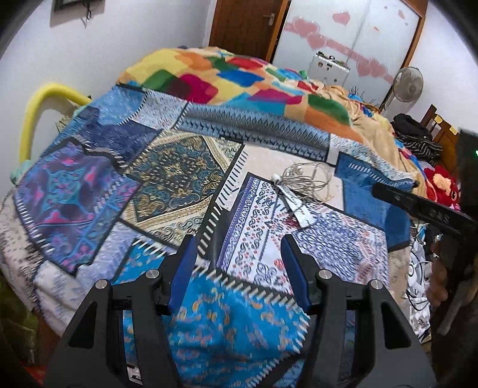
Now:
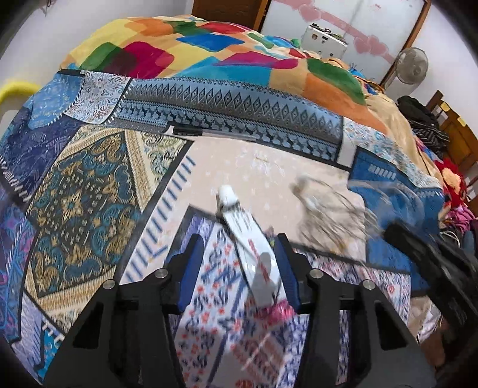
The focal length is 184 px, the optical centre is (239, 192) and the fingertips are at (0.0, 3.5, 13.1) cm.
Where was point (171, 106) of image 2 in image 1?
[222, 124]
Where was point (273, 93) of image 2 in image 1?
[286, 120]
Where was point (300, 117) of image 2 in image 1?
[303, 134]
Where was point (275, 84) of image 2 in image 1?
[287, 114]
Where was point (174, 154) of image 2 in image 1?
[236, 149]
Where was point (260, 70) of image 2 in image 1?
[278, 105]
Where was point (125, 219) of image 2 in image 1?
[215, 175]
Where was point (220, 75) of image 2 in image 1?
[253, 107]
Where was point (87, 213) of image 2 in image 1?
[187, 173]
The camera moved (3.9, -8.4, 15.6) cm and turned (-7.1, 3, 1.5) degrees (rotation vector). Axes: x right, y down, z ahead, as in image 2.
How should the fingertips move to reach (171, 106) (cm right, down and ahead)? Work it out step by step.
In image 1: (222, 124)
Lens distortion: too large to triangulate
Depth ≈ 23.4 cm
Right of the camera ≈ -9.8 cm
Down from the camera ≈ -12.6 cm
From the fingertips = (right, down, depth) - fingertips = (-9.8, -12.6, 23.4) - (0.0, 3.5, 13.1) = (-9.8, -16.1, 10.3) cm
Between the fingers? no
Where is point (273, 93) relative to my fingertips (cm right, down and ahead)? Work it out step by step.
In image 1: (286, 120)
Lens distortion: too large to triangulate
Depth ≈ 21.5 cm
Right of the camera ≈ 4.6 cm
Down from the camera ≈ -13.0 cm
From the fingertips = (right, down, depth) - fingertips = (4.6, -13.0, 21.5) - (0.0, 3.5, 13.1) = (4.6, -16.5, 8.4) cm
Between the fingers? no
